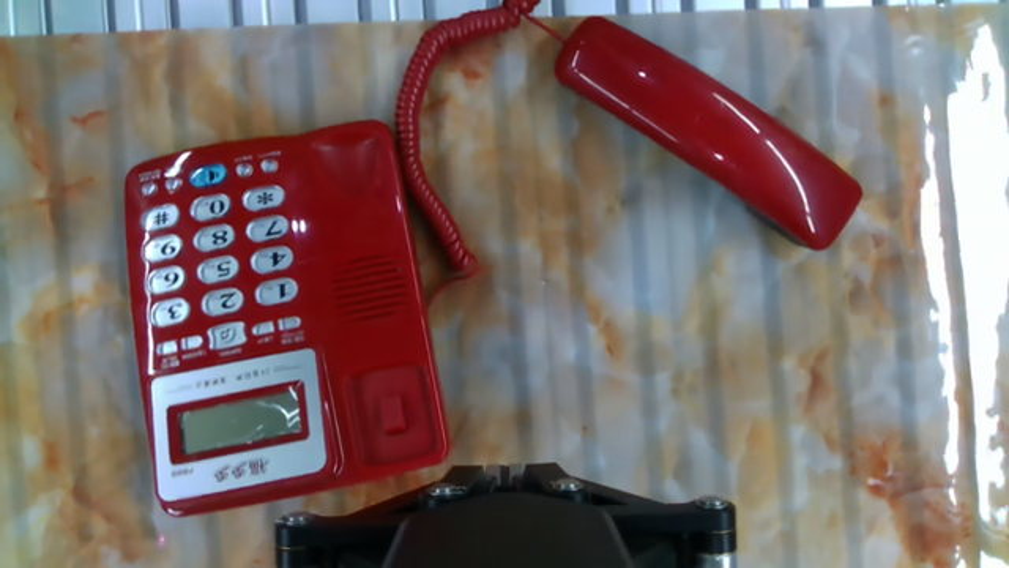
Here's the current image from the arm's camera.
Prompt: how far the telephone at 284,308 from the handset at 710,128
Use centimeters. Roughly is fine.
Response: 26 cm

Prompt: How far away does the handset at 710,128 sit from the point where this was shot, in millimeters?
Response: 402 mm

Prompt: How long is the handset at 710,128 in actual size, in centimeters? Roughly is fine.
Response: 19 cm

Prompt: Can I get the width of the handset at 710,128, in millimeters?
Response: 46 mm

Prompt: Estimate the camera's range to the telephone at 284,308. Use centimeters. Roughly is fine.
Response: 40 cm

